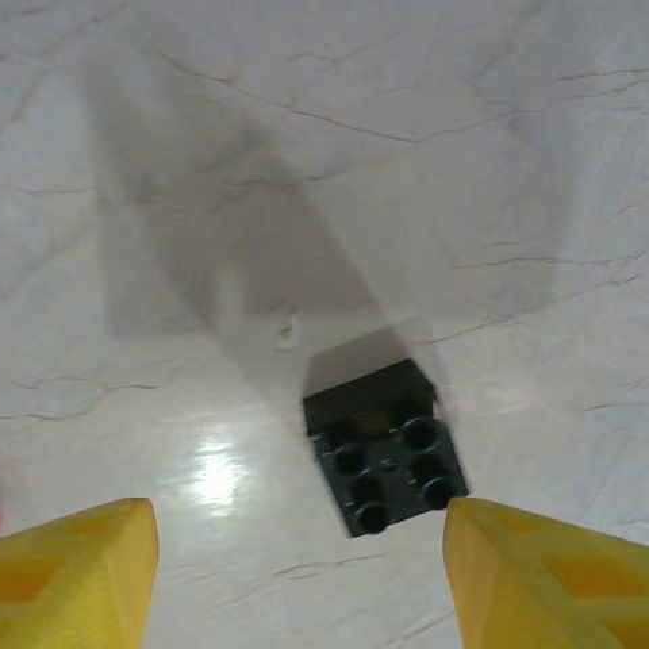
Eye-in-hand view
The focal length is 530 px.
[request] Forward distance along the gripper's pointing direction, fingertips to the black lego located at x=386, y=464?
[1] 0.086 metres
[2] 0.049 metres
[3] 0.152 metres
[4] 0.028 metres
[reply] [4] 0.028 metres
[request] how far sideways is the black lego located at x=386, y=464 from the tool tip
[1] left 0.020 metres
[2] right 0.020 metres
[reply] [2] right 0.020 metres
